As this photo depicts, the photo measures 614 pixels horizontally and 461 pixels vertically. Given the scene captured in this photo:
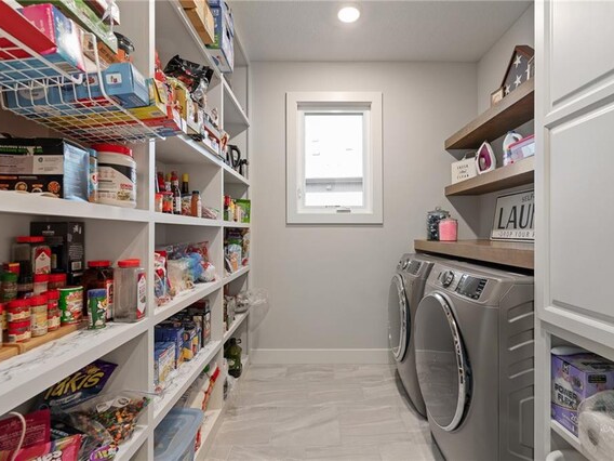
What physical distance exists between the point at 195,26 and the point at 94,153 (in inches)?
35.3

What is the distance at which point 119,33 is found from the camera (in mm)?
1029

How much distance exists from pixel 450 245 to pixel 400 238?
29.6 inches

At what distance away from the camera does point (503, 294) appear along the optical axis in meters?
1.09

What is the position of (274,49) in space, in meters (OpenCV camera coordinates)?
(-0.25, -1.39, 2.43)

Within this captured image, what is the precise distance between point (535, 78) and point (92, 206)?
1.46 meters

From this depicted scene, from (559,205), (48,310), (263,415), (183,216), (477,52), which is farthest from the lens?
(477,52)

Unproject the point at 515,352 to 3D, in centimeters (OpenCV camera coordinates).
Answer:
(73, 43, 108)

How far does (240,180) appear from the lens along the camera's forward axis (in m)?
2.33

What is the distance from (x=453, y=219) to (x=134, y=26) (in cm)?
231

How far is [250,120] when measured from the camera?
2.60 m

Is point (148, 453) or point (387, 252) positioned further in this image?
point (387, 252)

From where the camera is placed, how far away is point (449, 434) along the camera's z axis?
4.25 feet

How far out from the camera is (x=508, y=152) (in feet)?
5.91

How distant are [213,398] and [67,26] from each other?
182 centimetres

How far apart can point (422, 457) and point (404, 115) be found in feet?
7.68

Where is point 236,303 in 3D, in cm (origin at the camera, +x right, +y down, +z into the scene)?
(-52, 54, 238)

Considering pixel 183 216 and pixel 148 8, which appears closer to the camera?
pixel 148 8

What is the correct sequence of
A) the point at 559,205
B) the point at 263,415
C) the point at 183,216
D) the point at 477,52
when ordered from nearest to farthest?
the point at 559,205, the point at 183,216, the point at 263,415, the point at 477,52

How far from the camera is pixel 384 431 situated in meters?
1.72

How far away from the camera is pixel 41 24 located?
519 mm

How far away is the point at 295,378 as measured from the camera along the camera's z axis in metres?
2.36
